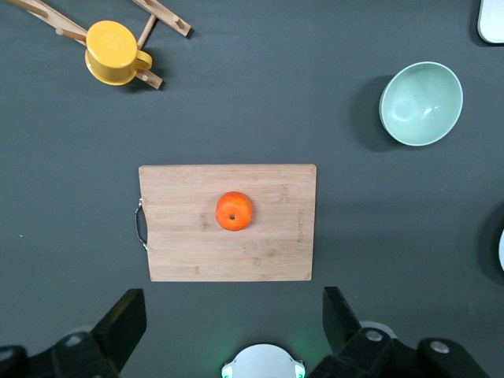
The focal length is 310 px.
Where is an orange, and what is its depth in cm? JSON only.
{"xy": [235, 210], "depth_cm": 52.8}
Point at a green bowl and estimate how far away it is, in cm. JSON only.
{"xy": [420, 101], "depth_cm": 54.3}
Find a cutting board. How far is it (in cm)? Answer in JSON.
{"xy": [190, 248], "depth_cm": 61.1}
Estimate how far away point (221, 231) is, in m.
0.602
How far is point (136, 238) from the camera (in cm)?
61.3
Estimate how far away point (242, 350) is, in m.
0.673
